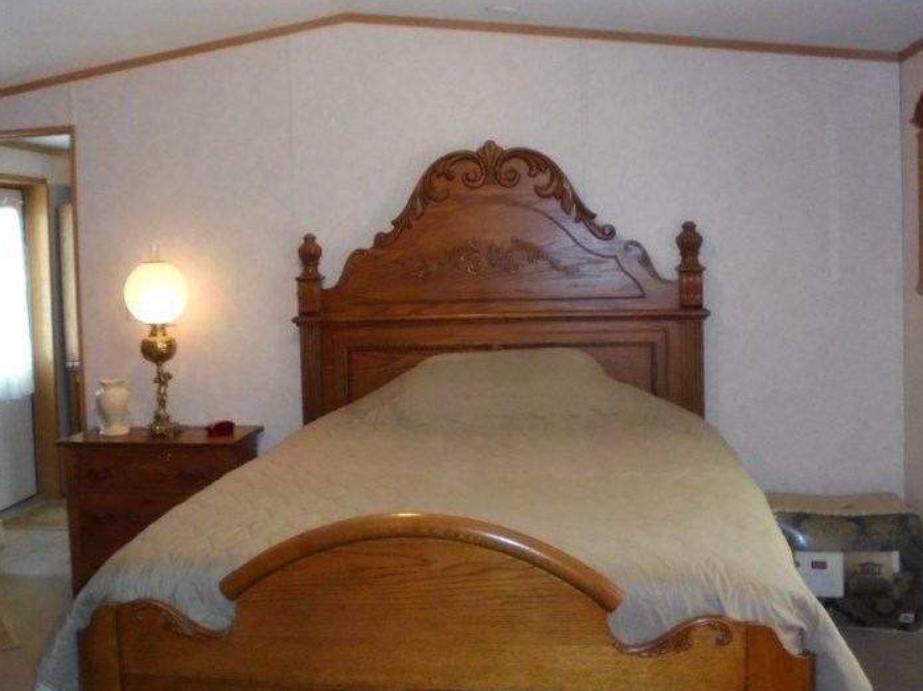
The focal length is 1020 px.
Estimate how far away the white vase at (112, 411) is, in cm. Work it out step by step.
Opposite edges: (111, 378), (113, 437)
True span ≈ 25.1 cm
Span in the image = √((113 - 111)² + (437 - 378)²) = 59 px
Distance from the camera = focal length × true span / span in the image = 1020 × 25.1 / 59 = 433.9 cm
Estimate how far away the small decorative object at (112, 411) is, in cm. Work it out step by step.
Opposite edges: (111, 378), (114, 436)
True span ≈ 24.7 cm
Span in the image = √((114 - 111)² + (436 - 378)²) = 58 px
Distance from the camera = focal length × true span / span in the image = 1020 × 24.7 / 58 = 434.4 cm
